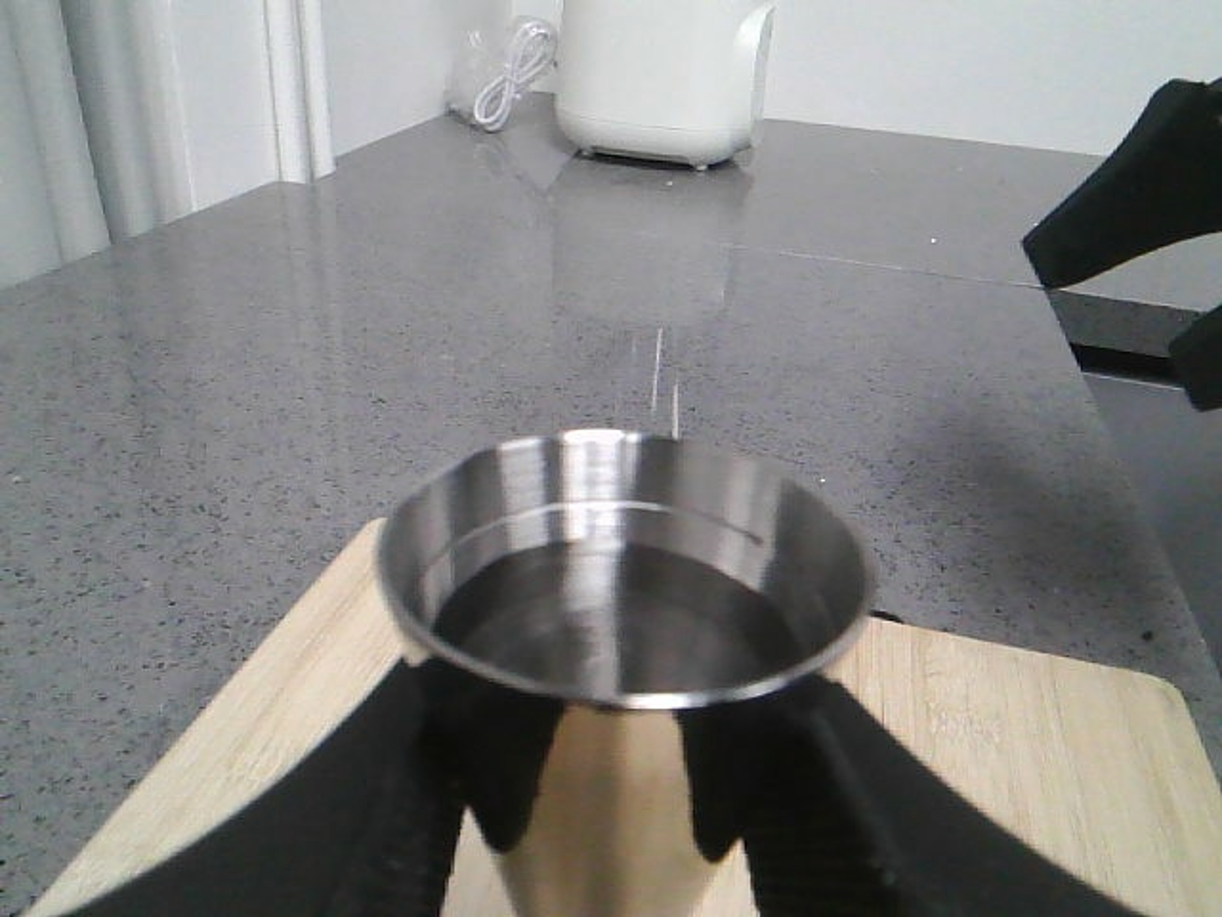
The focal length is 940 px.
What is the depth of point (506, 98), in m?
1.08
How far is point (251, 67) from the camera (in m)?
0.76
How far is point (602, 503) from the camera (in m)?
0.11
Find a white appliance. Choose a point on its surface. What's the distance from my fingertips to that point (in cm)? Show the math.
Where the fingertips would meet: at (608, 687), depth ≈ 11.6 cm
White appliance: at (659, 75), depth ≈ 91.1 cm
Forward = object depth - fingertip depth = 91.1 - 11.6 = 79.5 cm
Right of the fingertips ≈ 4.6 cm
Down from the fingertips ≈ -36.5 cm
Distance = sqrt(forward^2 + right^2 + down^2) = sqrt(79.5^2 + 4.6^2 + (-36.5)^2) = 87.6 cm
